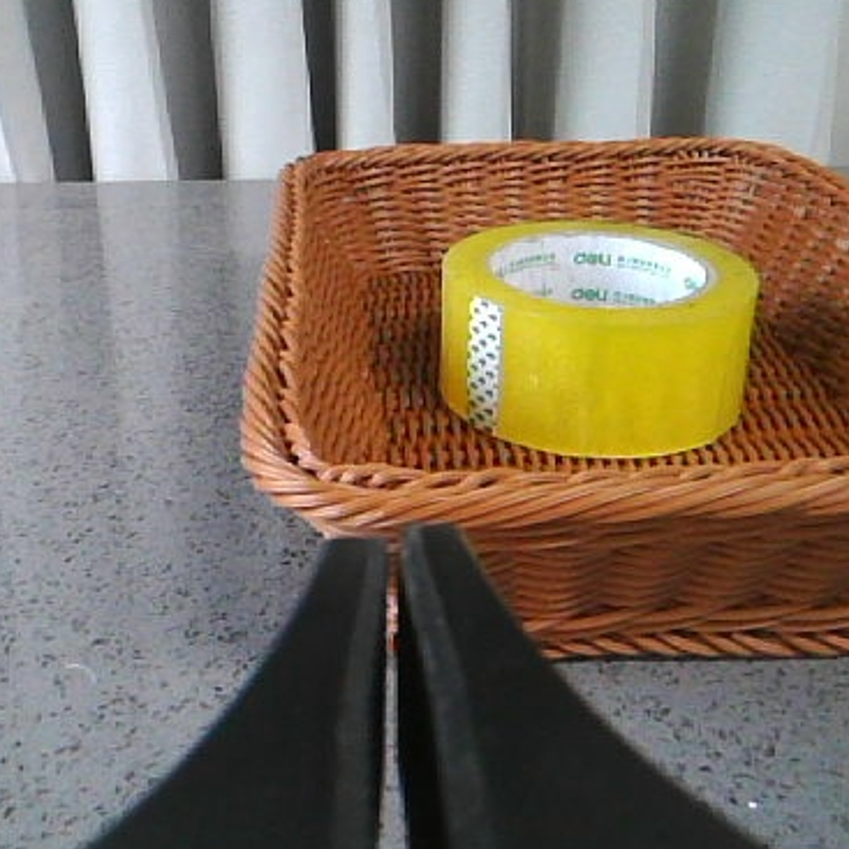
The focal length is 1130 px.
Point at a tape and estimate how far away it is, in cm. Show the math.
Pixel: (593, 336)
Opposite edges: (443, 336), (748, 343)
Size in pixels = √((748 - 443)² + (343 - 336)²) = 305 px
True size ≈ 10.5 cm
Depth = focal length × true size / size in pixels = 1130 × 10.5 / 305 = 38.9 cm
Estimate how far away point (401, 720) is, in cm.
10.5
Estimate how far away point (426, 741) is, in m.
0.084
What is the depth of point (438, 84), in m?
0.775
